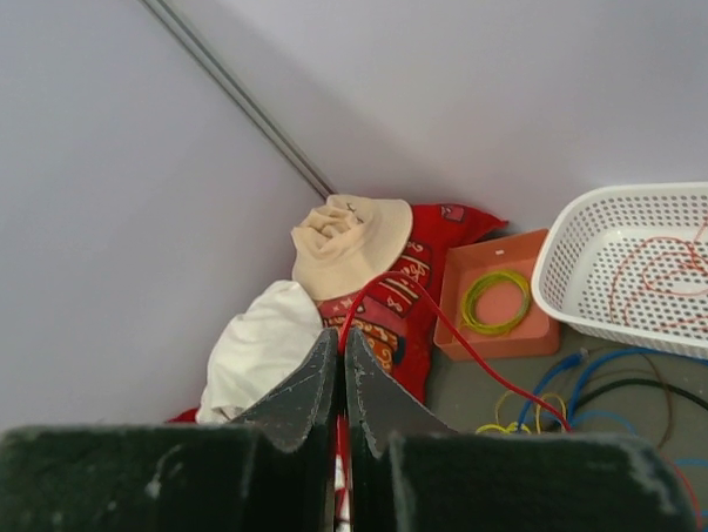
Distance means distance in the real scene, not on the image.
| dist point (94, 258) to point (267, 100) | 424 millimeters |
| dist point (150, 194) to point (533, 329) | 682 millimeters |
| dist point (271, 86) to point (513, 86) | 438 millimeters |
